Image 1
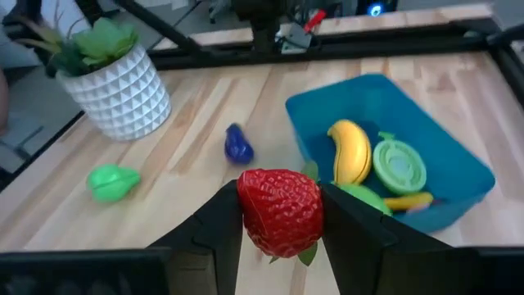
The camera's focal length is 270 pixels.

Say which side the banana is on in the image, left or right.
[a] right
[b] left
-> [a]
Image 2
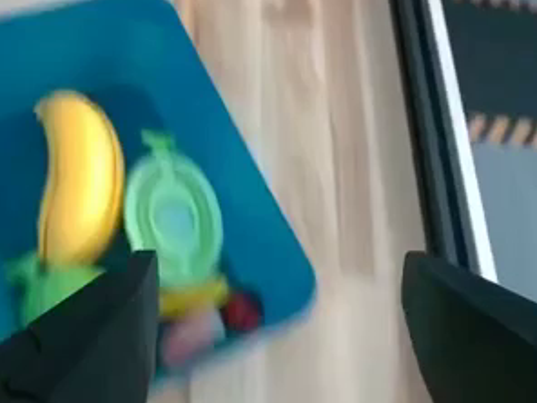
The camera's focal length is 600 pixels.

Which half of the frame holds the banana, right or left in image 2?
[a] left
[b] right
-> [a]
